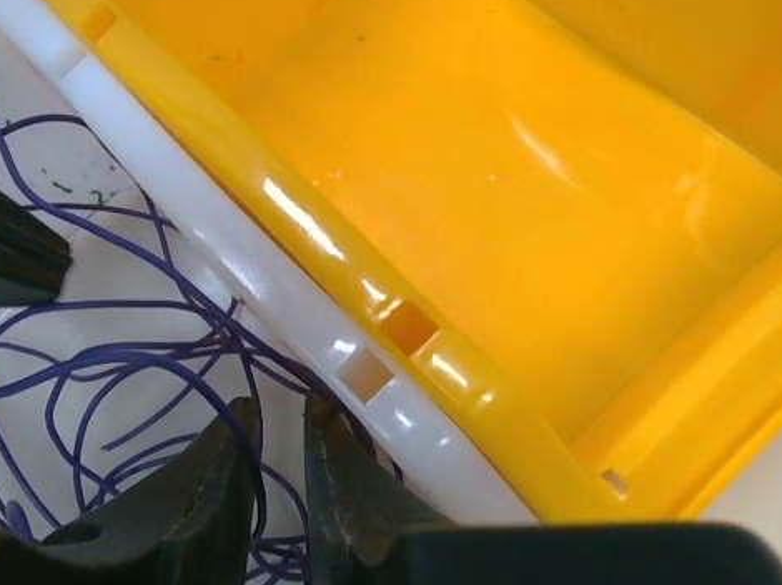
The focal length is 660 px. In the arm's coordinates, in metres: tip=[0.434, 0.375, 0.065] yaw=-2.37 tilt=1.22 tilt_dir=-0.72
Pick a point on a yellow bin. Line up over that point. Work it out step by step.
Yellow bin: pixel (538, 142)
Where the gripper would land: (307, 432)
Gap right in the picture ≈ 0.068 m
Gap up in the picture ≈ 0.075 m
Picture right, in the arm's axes = (cos(yaw), sin(yaw)) = (cos(-2.37), sin(-2.37)) = (-0.717, -0.697)
Picture up, in the arm's axes = (-sin(yaw), cos(yaw)) = (0.697, -0.717)
Move = gap right * picture right + gap up * picture up = 0.068 * (-0.717, -0.697) + 0.075 * (0.697, -0.717) = (0.004, -0.101) m
Target = tip + move = (0.434, 0.375) + (0.004, -0.101) = (0.438, 0.274) m
Length of the move = sqrt(0.004^2 + (-0.101)^2) = 0.101 m
Lined up before moving (within 0.02 m)? 0.101 >= 0.02, so no
